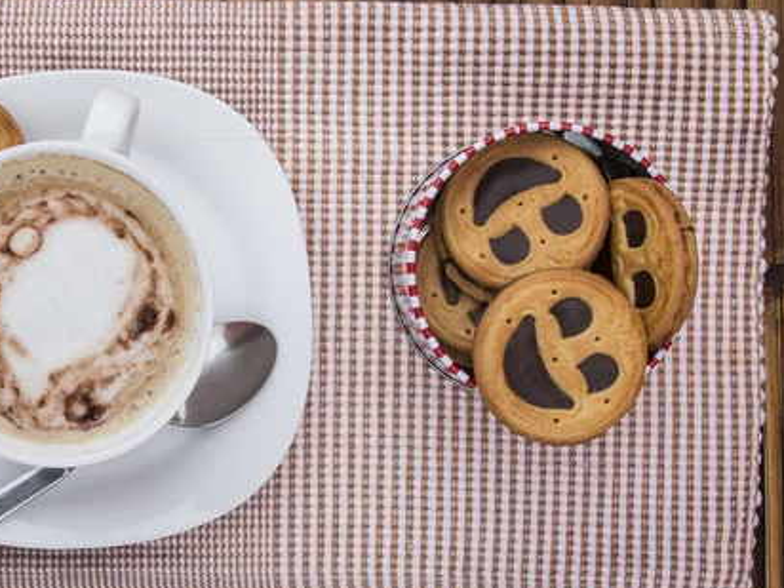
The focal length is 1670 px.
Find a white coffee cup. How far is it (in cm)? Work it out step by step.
Location: (115, 155)
Edges: (35, 463), (103, 90)
Size in the image = sqrt((103 - 35)^2 + (463 - 90)^2) = 379 px
Real size ≈ 11.7 cm
Distance from the camera = focal length * real size / size in the image = 1670 * 11.7 / 379 = 51.6 cm
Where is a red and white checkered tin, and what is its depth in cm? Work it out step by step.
Location: (421, 221)
Edges: (396, 316), (585, 124)
Size in the image = sqrt((585 - 396)^2 + (316 - 124)^2) = 269 px
Real size ≈ 8.5 cm
Distance from the camera = focal length * real size / size in the image = 1670 * 8.5 / 269 = 52.8 cm
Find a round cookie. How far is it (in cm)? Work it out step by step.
Location: (560, 356)
Edges: (541, 440), (579, 271)
Size in the image = sqrt((579 - 541)^2 + (440 - 271)^2) = 173 px
Real size ≈ 5.4 cm
Distance from the camera = focal length * real size / size in the image = 1670 * 5.4 / 173 = 52.1 cm
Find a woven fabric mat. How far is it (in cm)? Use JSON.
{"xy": [370, 400], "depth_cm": 58.5}
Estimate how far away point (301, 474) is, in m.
0.585
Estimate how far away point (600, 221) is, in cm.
52.0
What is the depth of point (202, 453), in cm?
54.9
